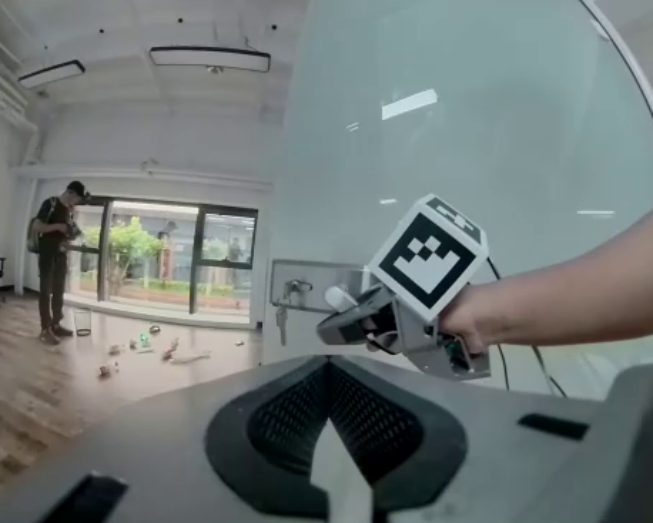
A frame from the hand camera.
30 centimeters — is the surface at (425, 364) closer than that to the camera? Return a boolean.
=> True
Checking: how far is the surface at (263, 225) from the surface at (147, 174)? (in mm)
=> About 1845 millimeters, straight-line.
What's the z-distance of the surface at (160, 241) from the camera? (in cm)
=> Roughly 296.6 centimeters from the viewpoint.
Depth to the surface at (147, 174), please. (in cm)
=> Depth: 232.9 centimeters.
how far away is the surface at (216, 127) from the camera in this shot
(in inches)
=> Around 107.6 inches.
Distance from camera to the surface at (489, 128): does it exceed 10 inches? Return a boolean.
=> True
